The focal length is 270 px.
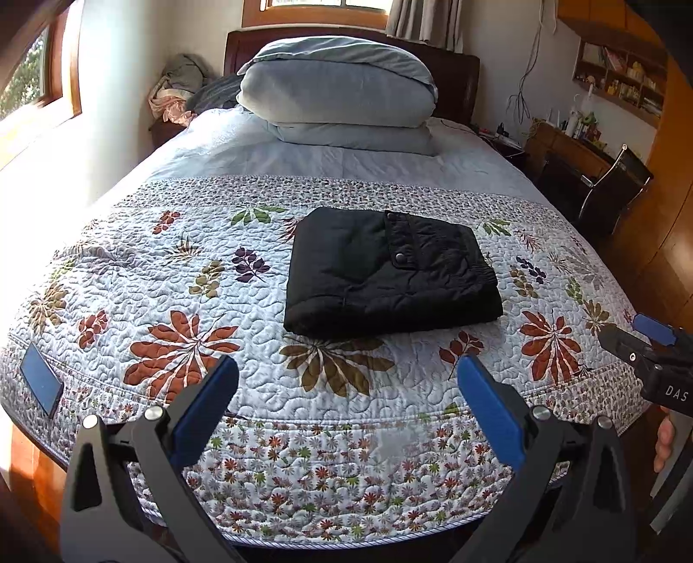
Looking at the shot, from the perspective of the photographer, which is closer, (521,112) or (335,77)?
(335,77)

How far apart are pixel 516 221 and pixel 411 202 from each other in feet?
1.119

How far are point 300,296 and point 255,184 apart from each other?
19.50 inches

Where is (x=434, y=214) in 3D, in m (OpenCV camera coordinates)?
(0.227, -0.189, 0.667)

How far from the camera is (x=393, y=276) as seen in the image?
0.387m

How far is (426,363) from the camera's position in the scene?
14.20 inches

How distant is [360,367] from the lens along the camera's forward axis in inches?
13.62

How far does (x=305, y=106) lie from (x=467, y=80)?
1586 mm

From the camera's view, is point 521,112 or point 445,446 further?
point 521,112

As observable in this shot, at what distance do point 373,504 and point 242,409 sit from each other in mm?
194

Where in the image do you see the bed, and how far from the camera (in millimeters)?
(216, 277), 428 millimeters

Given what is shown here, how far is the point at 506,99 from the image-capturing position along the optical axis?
161.0 cm

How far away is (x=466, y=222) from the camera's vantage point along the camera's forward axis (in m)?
0.649

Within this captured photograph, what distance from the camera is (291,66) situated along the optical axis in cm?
68.0

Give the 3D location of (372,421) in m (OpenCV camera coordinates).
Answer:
(0.029, 0.165, 0.295)

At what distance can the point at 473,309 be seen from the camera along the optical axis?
382 mm

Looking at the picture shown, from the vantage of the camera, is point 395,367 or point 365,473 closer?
point 365,473

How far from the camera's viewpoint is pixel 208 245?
48.5 centimetres
